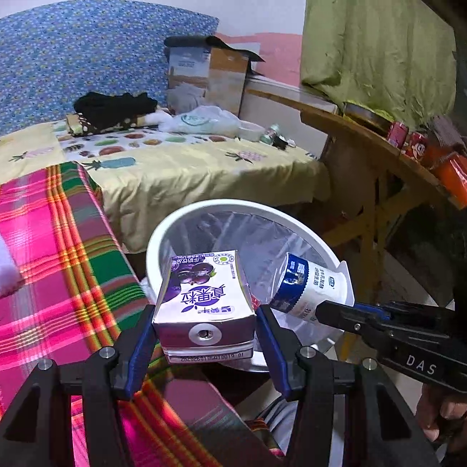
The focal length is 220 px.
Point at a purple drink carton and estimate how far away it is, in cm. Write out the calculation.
Location: (204, 318)
Endpoints: (154, 313), (251, 303)
Size in the image = √((251 − 154)² + (313 − 303)²) = 98 px
Physical size ≈ 4.9 cm
Depth = focal length × physical size ÷ size in the image = 220 × 4.9 ÷ 98 = 11.0 cm
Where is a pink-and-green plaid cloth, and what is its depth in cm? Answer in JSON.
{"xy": [80, 294], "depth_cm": 17.1}
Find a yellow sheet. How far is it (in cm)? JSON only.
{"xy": [156, 180], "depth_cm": 53.0}
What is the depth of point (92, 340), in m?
0.145
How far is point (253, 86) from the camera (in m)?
1.059
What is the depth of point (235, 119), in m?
0.926
